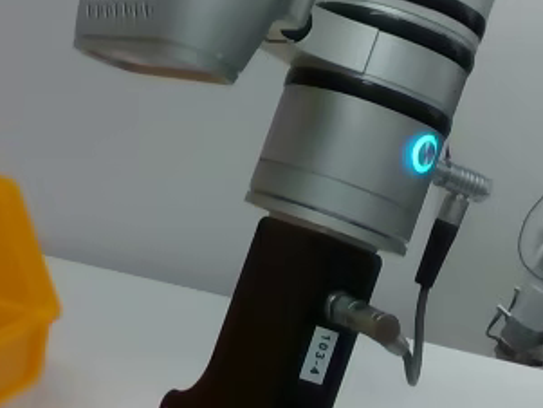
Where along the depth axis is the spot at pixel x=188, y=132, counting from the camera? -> 90.8 centimetres
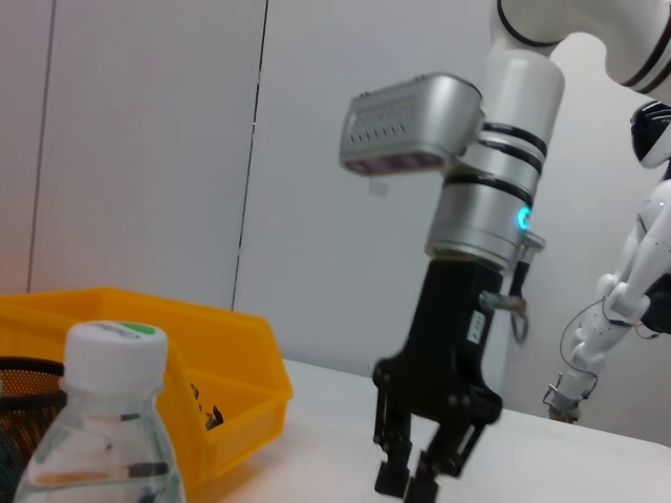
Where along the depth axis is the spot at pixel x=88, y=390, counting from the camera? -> 20.3 centimetres
